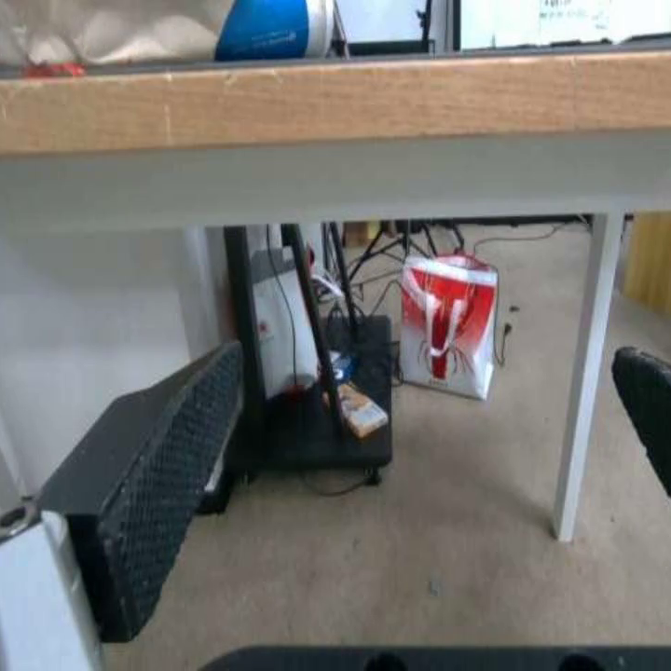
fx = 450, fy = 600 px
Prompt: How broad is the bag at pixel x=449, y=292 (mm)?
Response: 272 millimeters

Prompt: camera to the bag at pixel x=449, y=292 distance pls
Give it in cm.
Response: 130.8 centimeters

